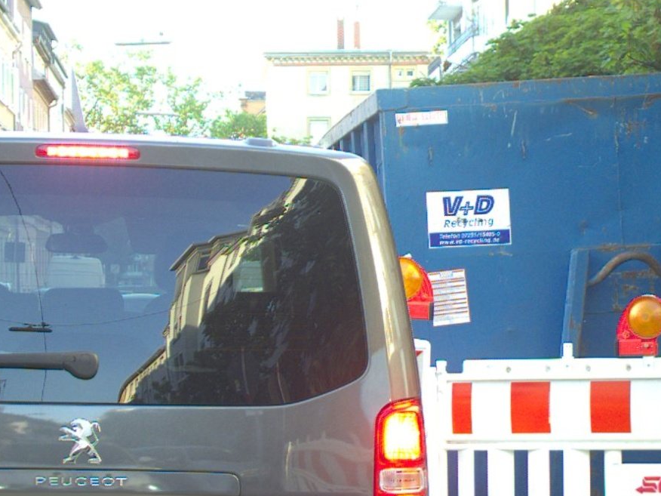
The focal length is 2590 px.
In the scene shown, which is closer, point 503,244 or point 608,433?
point 608,433

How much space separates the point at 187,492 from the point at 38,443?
383 millimetres

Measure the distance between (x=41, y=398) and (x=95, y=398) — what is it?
153mm

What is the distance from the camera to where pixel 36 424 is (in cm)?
628

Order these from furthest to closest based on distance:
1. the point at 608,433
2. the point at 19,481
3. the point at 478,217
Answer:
1. the point at 478,217
2. the point at 608,433
3. the point at 19,481

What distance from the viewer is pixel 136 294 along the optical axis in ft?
20.8

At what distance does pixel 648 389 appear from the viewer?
40.5 ft

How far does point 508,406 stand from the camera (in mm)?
12504

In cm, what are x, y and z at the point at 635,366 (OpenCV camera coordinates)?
(164, 63, 1391)

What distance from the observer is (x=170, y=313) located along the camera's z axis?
6.33 metres

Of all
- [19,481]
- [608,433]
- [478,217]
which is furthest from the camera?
[478,217]

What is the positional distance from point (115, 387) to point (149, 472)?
235 millimetres

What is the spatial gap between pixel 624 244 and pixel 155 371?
7771 millimetres

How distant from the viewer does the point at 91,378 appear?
6.28 meters

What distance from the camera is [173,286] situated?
21.0ft

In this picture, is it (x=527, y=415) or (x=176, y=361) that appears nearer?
(x=176, y=361)

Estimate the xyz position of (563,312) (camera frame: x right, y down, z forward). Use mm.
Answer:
(1247, 344, 13842)

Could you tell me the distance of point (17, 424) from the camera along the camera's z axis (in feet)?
20.6

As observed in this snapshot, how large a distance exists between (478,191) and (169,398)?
25.1ft

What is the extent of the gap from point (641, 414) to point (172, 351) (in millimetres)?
6249

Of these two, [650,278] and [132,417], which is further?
[650,278]

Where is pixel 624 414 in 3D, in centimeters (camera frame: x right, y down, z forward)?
(141, 79, 1237)

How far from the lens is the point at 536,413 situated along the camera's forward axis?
12523 mm
